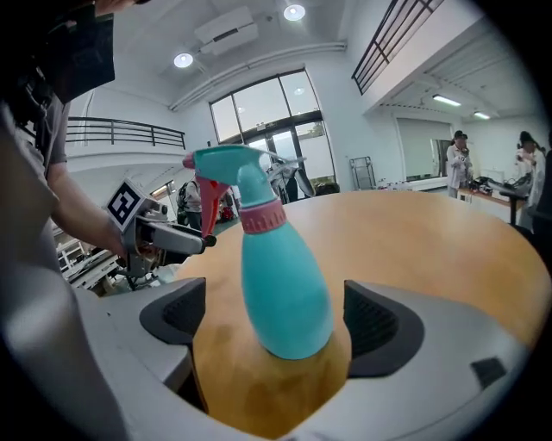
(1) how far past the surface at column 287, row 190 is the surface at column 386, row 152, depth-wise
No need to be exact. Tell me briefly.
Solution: Around 1.0 metres deeper.
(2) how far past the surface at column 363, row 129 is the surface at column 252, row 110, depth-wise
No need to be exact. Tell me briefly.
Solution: Around 0.5 metres deeper.
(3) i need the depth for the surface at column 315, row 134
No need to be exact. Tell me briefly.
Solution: Roughly 3.2 metres.
